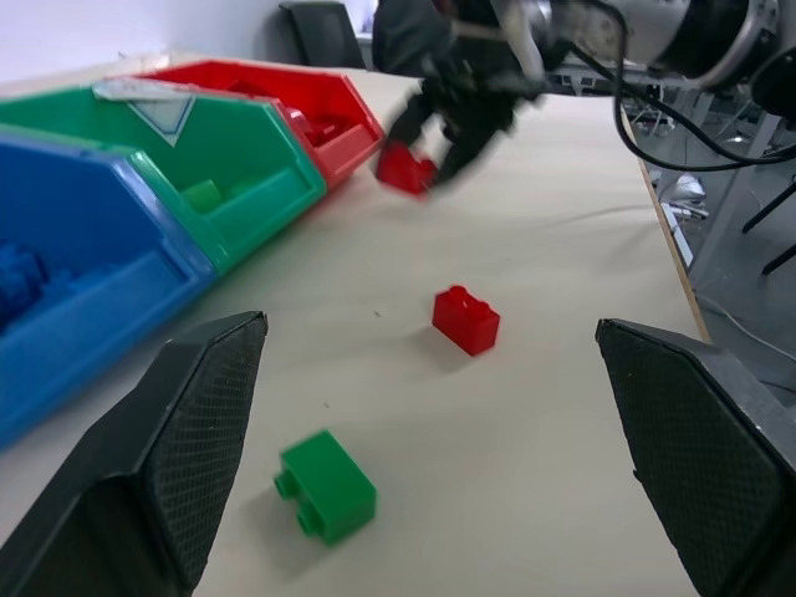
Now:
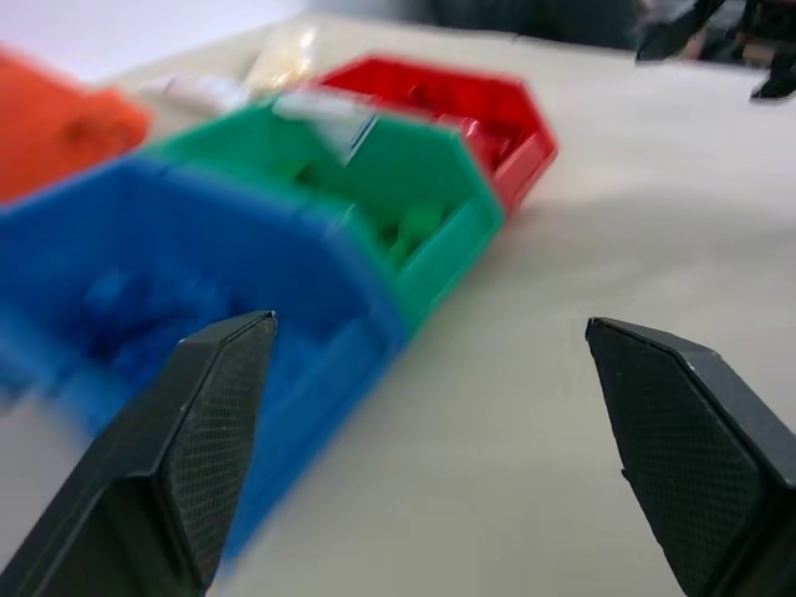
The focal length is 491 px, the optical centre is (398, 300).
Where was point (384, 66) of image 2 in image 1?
[222, 66]
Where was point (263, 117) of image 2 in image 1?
[84, 97]
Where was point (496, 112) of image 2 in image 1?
[325, 106]
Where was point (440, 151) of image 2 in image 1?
[257, 121]
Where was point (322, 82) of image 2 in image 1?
[156, 78]
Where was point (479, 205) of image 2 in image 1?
[297, 170]
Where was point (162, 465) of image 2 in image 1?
on the gripper
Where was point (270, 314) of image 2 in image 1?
on the gripper
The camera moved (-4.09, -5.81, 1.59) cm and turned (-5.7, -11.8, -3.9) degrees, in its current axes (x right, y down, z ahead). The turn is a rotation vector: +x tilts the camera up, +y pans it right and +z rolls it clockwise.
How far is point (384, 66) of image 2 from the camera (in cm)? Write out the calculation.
Same point in image 1: (222, 66)
Lens distortion: small
With the camera's turn undone = (222, 66) rotated by (5.7, 11.8, 3.9) degrees = (341, 8)
Disparity in y = 8 - 66 = -58 px
Pixels from centre = 8 - 300 = -292 px
Depth = (focal length * move down - pixels from centre * move ahead) / disparity = (491 * (-5.81) - (-292) * 1.59) / (-58) = (-2852.71 - (-464.28)) / (-58) = -2388.43 / (-58) = 41.2 cm
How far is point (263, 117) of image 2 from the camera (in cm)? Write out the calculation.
Same point in image 1: (84, 97)
Lens distortion: small
With the camera's turn undone = (84, 97) rotated by (5.7, 11.8, 3.9) degrees = (215, 44)
Disparity in y = 44 - 117 = -73 px
Pixels from centre = 44 - 300 = -256 px
Depth = (focal length * move down - pixels from centre * move ahead) / disparity = (491 * (-5.81) - (-256) * 1.59) / (-73) = (-2852.71 - (-407.04)) / (-73) = -2445.67 / (-73) = 33.5 cm
